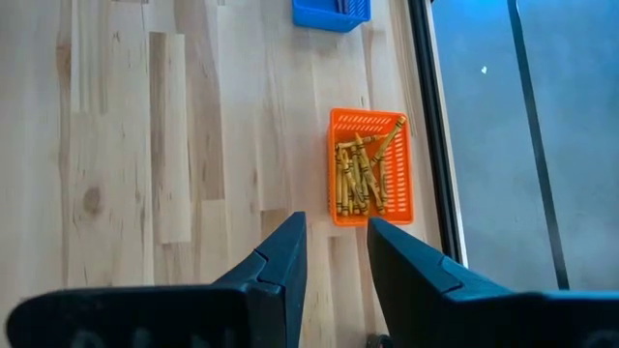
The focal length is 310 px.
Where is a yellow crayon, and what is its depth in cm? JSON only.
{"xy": [400, 121], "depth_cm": 43.1}
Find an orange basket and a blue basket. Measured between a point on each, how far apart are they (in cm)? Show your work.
Orange basket: pixel (366, 122), depth ≈ 43.7 cm
Blue basket: pixel (316, 14), depth ≈ 44.1 cm
Gap across the image ≈ 16.7 cm
Depth gap = 44.1 - 43.7 = 0.4 cm
Straight-line distance = √(gap across the image² + depth gap²) = √(16.7² + 0.4²) = 16.7 cm
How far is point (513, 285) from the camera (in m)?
1.568
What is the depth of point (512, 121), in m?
1.724
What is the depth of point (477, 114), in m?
1.662
